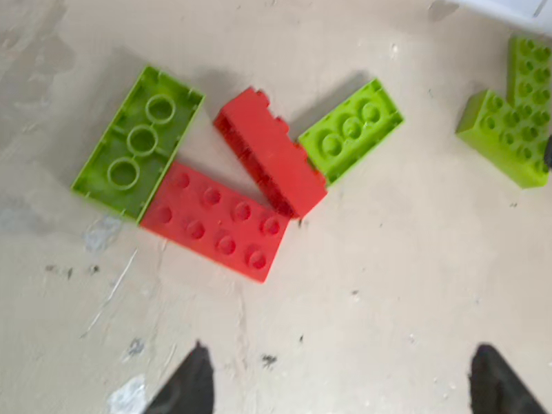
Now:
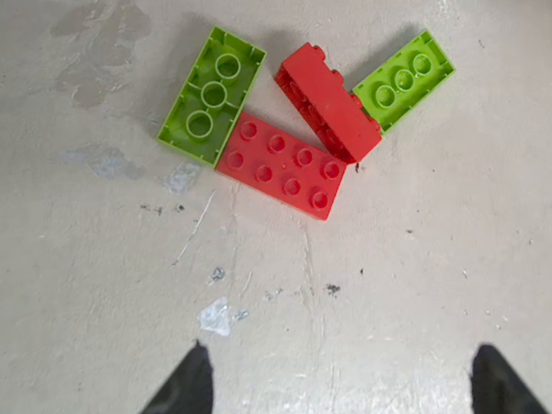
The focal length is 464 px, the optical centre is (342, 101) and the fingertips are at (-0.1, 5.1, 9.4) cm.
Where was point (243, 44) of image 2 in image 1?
[179, 85]
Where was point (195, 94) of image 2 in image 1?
[120, 138]
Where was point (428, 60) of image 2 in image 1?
[377, 109]
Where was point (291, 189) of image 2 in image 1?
[226, 247]
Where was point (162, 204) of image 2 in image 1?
[72, 265]
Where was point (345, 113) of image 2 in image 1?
[289, 163]
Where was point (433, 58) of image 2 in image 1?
[383, 107]
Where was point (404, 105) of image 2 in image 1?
[352, 156]
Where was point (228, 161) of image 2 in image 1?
[155, 216]
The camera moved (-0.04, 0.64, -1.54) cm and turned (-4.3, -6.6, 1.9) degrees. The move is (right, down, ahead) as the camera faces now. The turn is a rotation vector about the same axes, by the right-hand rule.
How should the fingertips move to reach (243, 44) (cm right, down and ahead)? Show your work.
In image 1: (179, 85)
Lens distortion: small, but non-square pixels can throw off triangulation
Estimated depth ≈ 24.8 cm
Right of the camera ≈ -5.2 cm
Down from the camera ≈ -2.8 cm
From the fingertips = (right, down, depth) - fingertips = (-5.2, -2.8, 24.8) - (-0.1, 5.1, 9.4) = (-5.1, -7.9, 15.4) cm
Is that point where the fingertips would close? no
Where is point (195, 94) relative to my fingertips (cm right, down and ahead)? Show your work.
In image 1: (120, 138)
Lens distortion: small, but non-square pixels can throw off triangulation
Estimated depth ≈ 24.2 cm
Right of the camera = (x - centre x) * depth / focal length = (195 - 342) * 24.2 / 464 = -7.7 cm
Down from the camera = (y - centre y) * depth / focal length = (94 - 101) * 24.2 / 464 = -0.4 cm
From the fingertips = (right, down, depth) - fingertips = (-7.7, -0.4, 24.2) - (-0.1, 5.1, 9.4) = (-7.6, -5.5, 14.8) cm
Is that point where the fingertips would close? no
